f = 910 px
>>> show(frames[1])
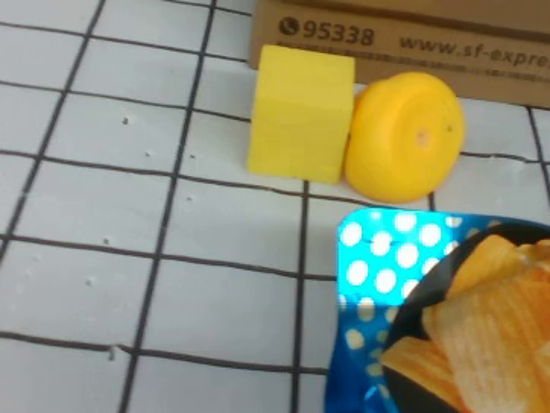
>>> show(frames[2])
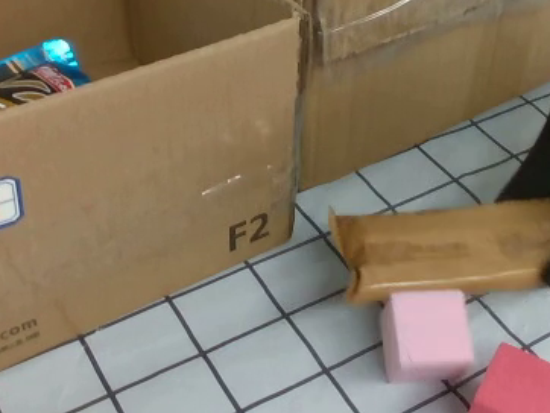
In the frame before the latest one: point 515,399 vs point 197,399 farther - Point 197,399.
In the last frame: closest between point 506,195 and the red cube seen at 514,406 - The red cube seen at 514,406.
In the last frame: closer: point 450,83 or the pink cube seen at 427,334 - The pink cube seen at 427,334.
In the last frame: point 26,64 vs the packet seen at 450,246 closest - The packet seen at 450,246.
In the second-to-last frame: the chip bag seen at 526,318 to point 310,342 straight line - 8 cm.
